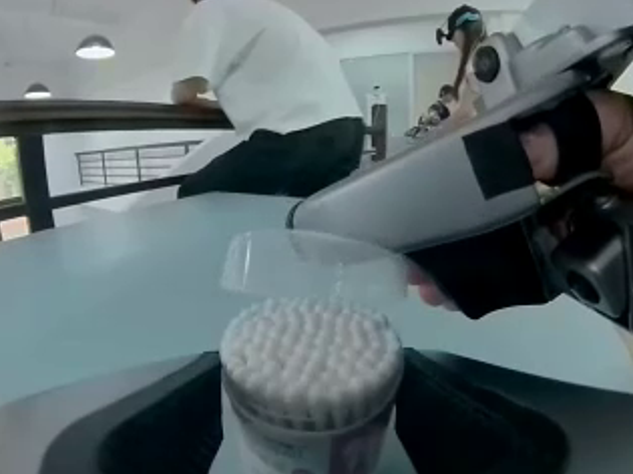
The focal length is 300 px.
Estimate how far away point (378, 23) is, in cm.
285.3
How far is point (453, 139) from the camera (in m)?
0.08
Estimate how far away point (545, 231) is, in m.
0.11
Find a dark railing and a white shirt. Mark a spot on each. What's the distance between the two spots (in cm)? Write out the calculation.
Dark railing: pixel (113, 167), depth ≈ 526.5 cm
White shirt: pixel (274, 73), depth ≈ 85.1 cm
Offset across the image ≈ 364.2 cm
Depth offset = 526.5 − 85.1 = 441.4 cm
Total distance = √(offset across the image² + depth offset²) = √(364.2² + 441.4²) = 572.3 cm
